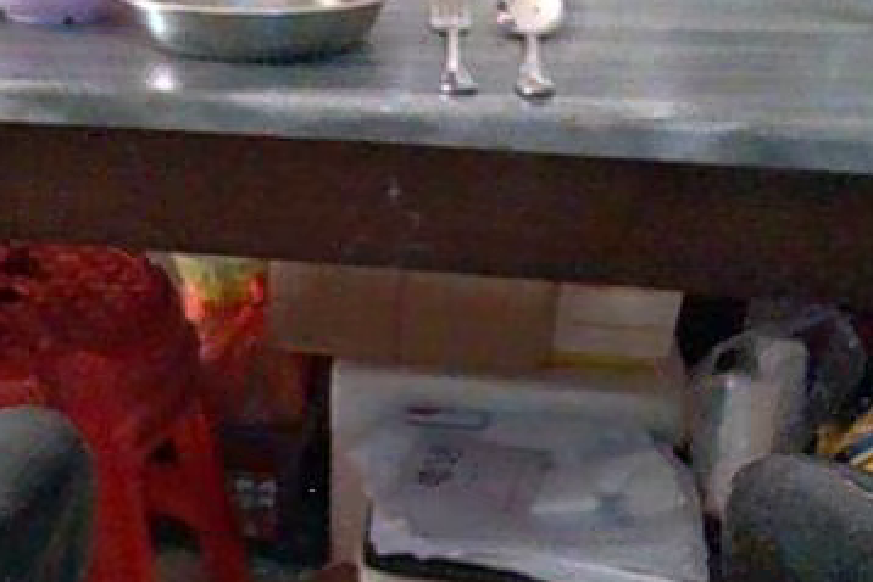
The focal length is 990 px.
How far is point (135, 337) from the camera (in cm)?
80.3
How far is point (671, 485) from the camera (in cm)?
93.1
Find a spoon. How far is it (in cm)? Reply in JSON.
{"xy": [532, 10], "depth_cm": 57.8}
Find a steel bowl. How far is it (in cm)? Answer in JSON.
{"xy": [203, 18], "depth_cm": 49.3}
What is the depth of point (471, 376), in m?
1.05
